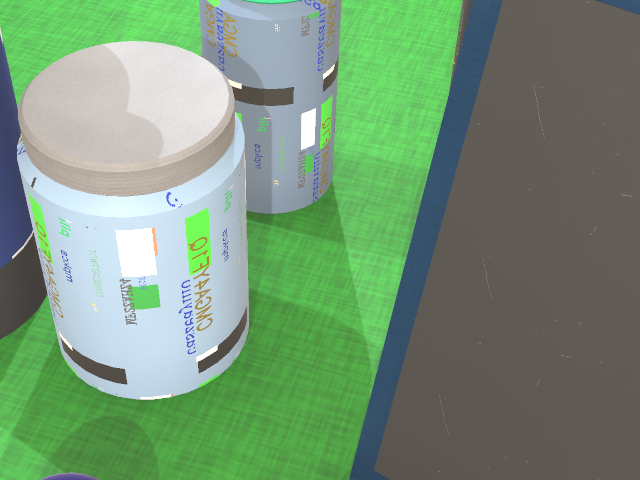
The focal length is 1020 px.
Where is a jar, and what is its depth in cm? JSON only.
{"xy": [139, 215], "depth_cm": 35.8}
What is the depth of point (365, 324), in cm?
47.3
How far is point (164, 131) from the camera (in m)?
0.361
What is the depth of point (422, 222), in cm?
33.9
